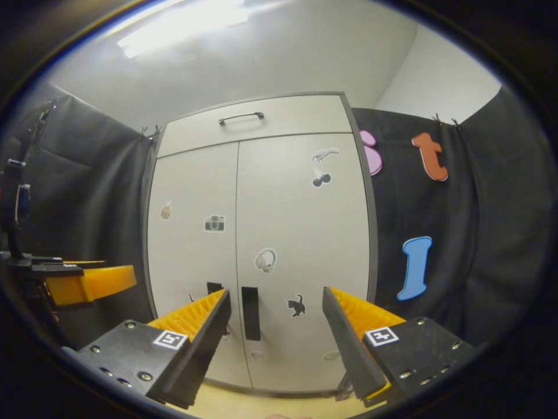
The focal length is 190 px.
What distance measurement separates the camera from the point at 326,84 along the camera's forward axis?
52.50 inches

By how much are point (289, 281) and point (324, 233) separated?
0.116m

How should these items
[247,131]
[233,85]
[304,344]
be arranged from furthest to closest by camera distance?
[233,85] → [247,131] → [304,344]

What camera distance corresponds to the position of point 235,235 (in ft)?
1.154

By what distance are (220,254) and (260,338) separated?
221 millimetres

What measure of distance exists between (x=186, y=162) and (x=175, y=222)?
0.171m

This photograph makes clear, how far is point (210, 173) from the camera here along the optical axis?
39.1 cm

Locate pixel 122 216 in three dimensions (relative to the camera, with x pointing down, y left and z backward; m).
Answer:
(0.033, 0.727, -0.649)

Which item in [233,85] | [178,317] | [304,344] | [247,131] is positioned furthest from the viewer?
[233,85]

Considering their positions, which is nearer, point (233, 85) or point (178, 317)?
point (178, 317)

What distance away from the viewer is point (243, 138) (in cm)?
39.9

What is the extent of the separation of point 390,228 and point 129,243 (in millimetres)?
1133

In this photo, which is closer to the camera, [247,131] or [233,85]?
[247,131]

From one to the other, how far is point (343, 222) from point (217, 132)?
14.87 inches

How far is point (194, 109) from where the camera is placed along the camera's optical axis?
1473mm

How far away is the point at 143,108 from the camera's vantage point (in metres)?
1.180

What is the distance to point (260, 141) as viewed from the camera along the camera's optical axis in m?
0.387

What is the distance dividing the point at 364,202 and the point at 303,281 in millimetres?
198

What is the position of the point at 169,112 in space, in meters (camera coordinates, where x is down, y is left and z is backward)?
(-1.083, 1.060, -1.374)

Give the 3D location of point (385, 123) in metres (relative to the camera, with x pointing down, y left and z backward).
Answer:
(-0.454, -0.491, -0.682)

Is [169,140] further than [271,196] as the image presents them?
Yes

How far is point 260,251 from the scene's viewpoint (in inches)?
13.25

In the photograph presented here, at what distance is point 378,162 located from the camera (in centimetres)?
64.7
